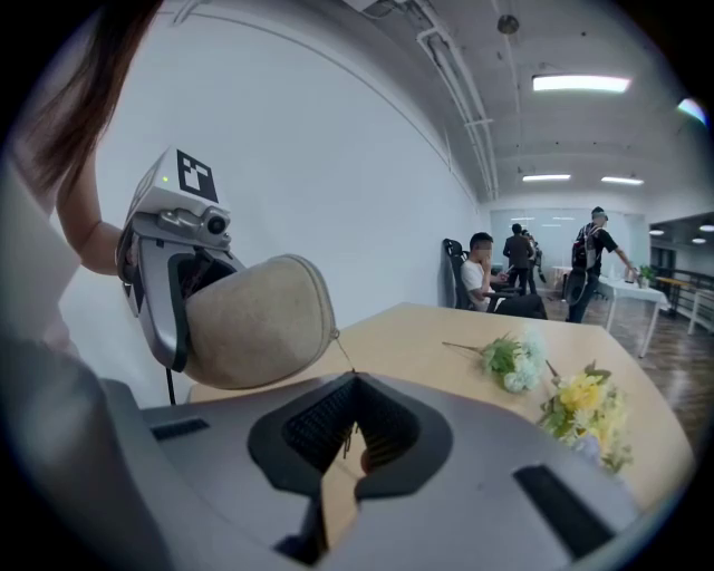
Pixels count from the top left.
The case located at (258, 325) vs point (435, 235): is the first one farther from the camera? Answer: No.
